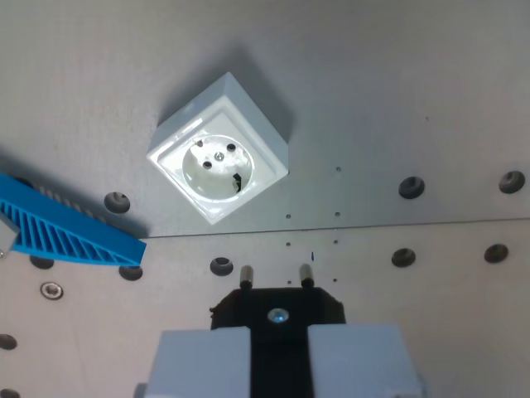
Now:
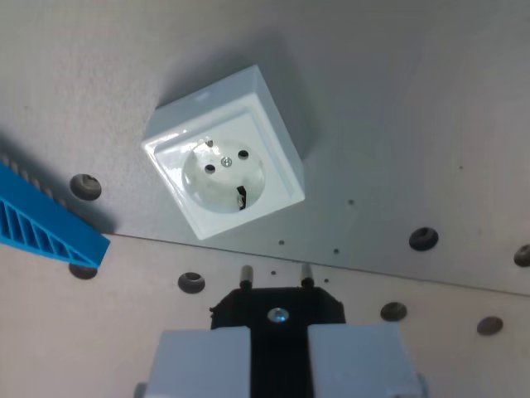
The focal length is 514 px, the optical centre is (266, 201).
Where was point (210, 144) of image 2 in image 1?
[200, 144]
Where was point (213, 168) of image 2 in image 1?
[209, 164]
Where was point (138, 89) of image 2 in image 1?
[139, 114]
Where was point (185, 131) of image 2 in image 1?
[177, 138]
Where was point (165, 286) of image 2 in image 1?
[200, 273]
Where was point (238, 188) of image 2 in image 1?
[234, 176]
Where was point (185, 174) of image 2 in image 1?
[186, 173]
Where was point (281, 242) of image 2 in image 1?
[287, 216]
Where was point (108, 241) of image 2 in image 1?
[145, 244]
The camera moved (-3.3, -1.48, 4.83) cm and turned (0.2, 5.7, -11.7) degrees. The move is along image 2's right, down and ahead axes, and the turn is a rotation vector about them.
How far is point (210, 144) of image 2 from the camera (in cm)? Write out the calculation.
Match in image 1: (200, 144)
Lens distortion: small
Corrected for the turn = (200, 144) rotated by (-0.2, -5.7, 11.7) degrees = (161, 127)
Disparity in x = 161 − 210 = -49 px
Pixels from centre = 161 − 266 = -105 px
Depth = (focal length × move right − pixels from centre × move ahead) / disparity = (514 × (-3.3) − (-105) × 4.83) / (-49) = (-1696.2 − (-507.15)) / (-49) = -1189.05 / (-49) = 24.3 cm
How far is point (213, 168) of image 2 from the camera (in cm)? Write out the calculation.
Match in image 1: (209, 164)
Lens distortion: small
Corrected for the turn = (209, 164) rotated by (-0.2, -5.7, 11.7) degrees = (166, 149)
Disparity in x = 166 − 213 = -47 px
Pixels from centre = 166 − 266 = -100 px
Depth = (focal length × move right − pixels from centre × move ahead) / disparity = (514 × (-3.3) − (-100) × 4.83) / (-47) = (-1696.2 − (-483)) / (-47) = -1213.2 / (-47) = 25.8 cm
